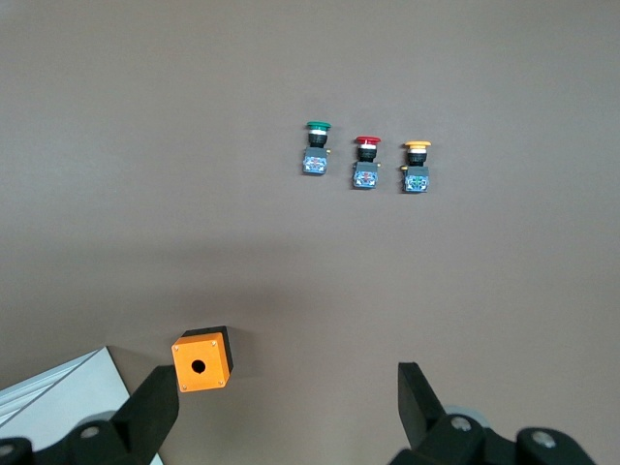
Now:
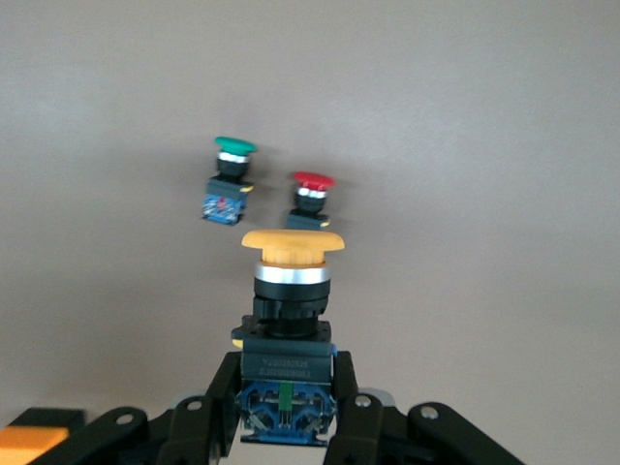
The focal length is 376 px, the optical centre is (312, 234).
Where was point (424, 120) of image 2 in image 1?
[427, 97]
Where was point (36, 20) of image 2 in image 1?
[189, 70]
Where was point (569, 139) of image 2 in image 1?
[511, 97]
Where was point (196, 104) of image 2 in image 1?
[290, 106]
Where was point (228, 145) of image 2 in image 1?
[316, 125]
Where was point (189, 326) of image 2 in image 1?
[295, 251]
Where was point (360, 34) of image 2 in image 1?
[383, 54]
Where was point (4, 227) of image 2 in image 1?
[168, 201]
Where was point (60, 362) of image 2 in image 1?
[207, 292]
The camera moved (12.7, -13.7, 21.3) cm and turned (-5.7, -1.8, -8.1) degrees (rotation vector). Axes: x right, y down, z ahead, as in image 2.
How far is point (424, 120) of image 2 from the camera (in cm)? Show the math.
In image 1: (427, 97)
Lens distortion: small
With the camera's turn undone = (427, 97) rotated by (5.7, 1.8, 8.1) degrees = (467, 71)
Shift in y = 71 - 120 = -49 px
Pixels from centre = 71 - 234 = -163 px
Depth = (focal length * move down - pixels from centre * move ahead) / shift = (376 * (-13.7) - (-163) * 21.3) / (-49) = (-5151.2 - (-3471.9)) / (-49) = -1679.3 / (-49) = 34.3 cm
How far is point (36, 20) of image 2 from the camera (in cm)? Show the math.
In image 1: (189, 70)
Lens distortion: small
With the camera's turn undone = (189, 70) rotated by (5.7, 1.8, 8.1) degrees = (224, 9)
Shift in x = 224 - 36 = 188 px
Pixels from centre = 224 - 312 = -88 px
Depth = (focal length * move right - pixels from centre * move ahead) / shift = (376 * 12.7 - (-88) * 21.3) / 188 = (4775.2 - (-1874.4)) / 188 = 6649.6 / 188 = 35.4 cm
